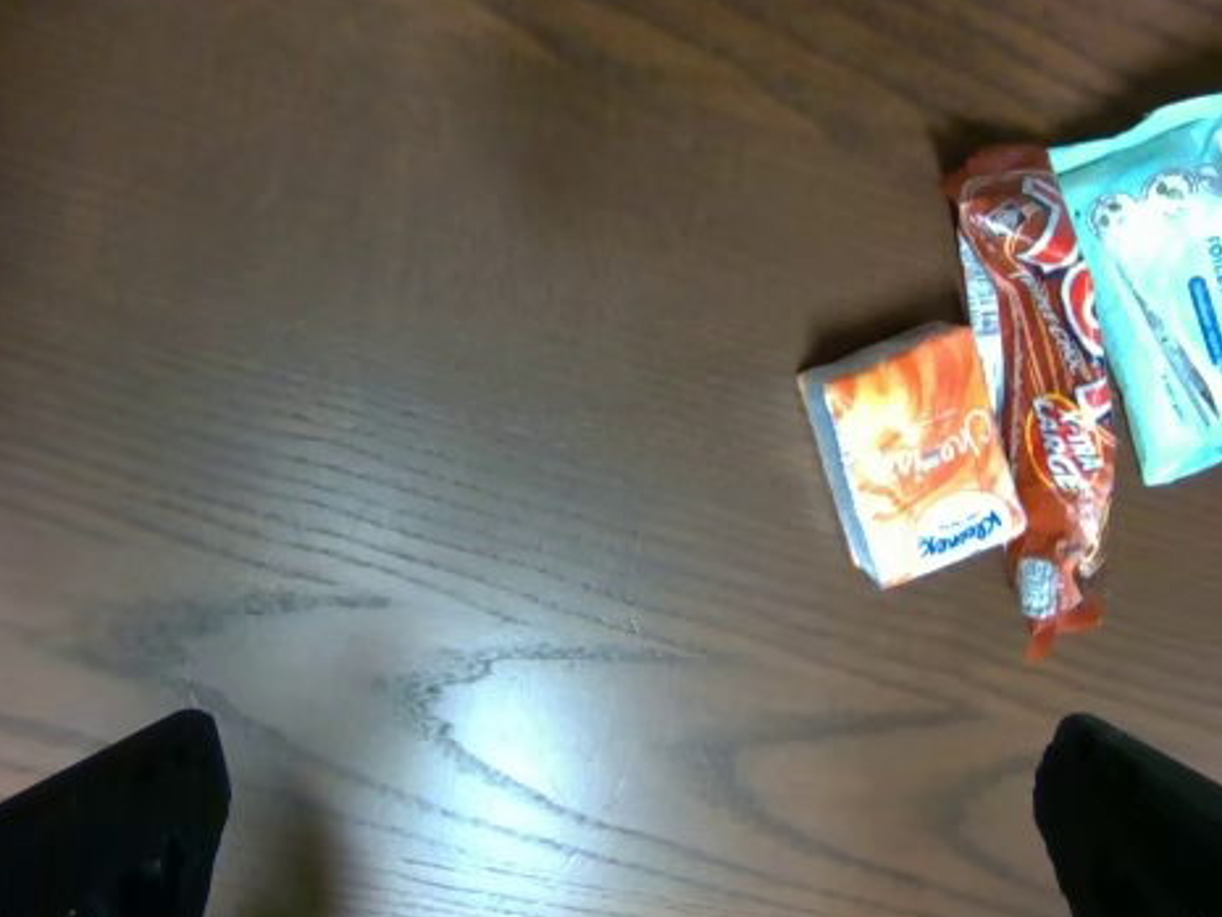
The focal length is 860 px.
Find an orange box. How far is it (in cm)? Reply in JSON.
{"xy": [900, 400], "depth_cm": 25.9}
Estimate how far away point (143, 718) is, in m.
0.28
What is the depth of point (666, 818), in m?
0.32
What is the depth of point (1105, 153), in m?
0.26
